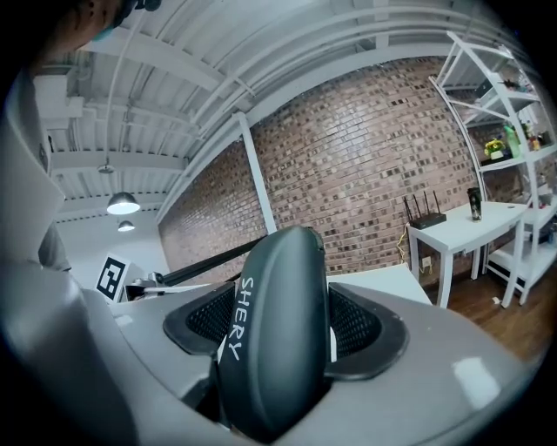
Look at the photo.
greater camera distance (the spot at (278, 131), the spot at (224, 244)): The spot at (224, 244).
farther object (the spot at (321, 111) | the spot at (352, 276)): The spot at (321, 111).
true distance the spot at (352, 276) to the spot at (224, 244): 1.87 metres.
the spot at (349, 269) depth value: 1.12 metres.
